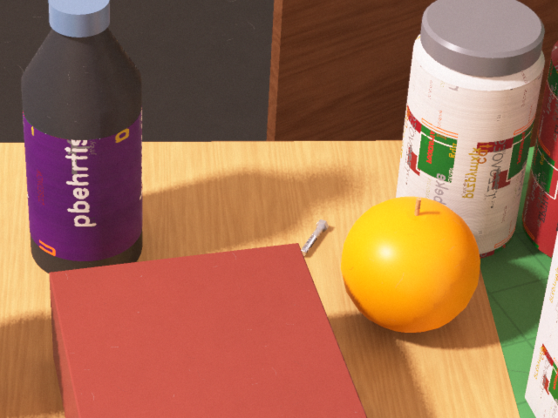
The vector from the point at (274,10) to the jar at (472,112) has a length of 80.4 cm.
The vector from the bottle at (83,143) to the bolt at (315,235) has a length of 15.7 cm.
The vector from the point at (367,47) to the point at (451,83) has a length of 88.9 cm.
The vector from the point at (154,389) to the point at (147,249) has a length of 17.8 cm.
